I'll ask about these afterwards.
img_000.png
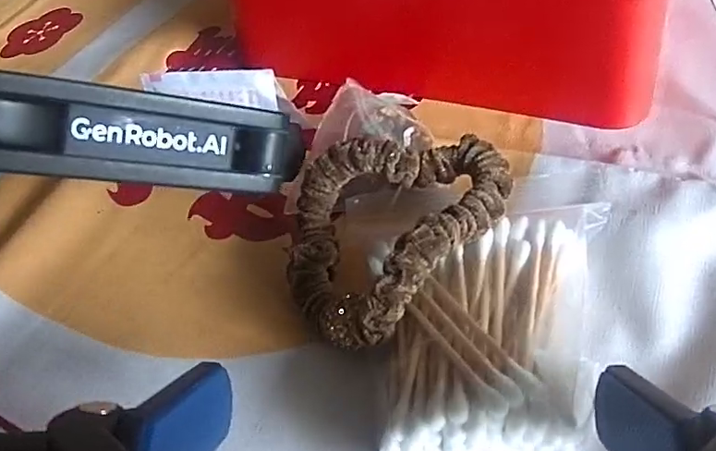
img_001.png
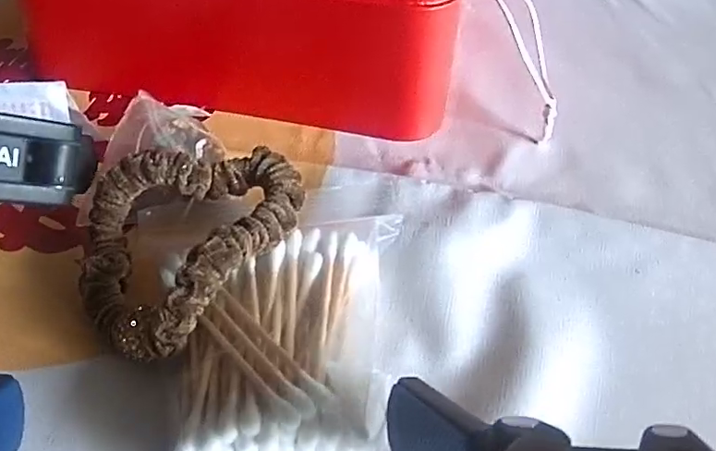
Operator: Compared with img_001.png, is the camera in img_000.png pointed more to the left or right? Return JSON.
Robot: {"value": "left"}
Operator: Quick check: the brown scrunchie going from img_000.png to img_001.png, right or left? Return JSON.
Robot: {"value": "left"}
